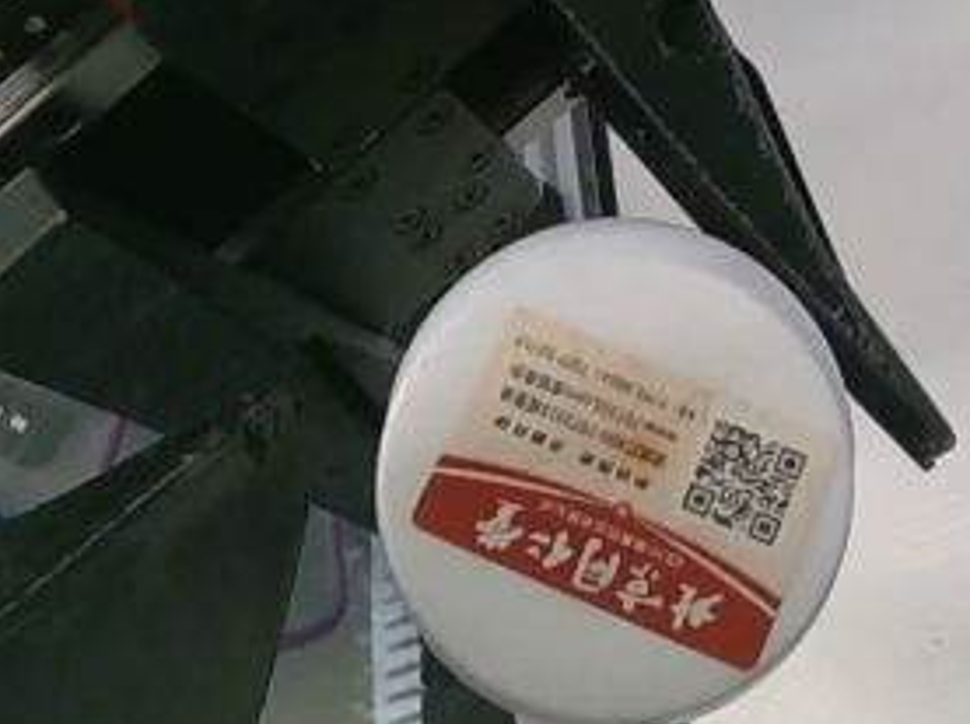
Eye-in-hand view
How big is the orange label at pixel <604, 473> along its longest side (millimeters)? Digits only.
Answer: 31
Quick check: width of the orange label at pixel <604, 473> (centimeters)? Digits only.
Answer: 2
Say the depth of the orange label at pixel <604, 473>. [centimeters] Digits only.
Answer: 12
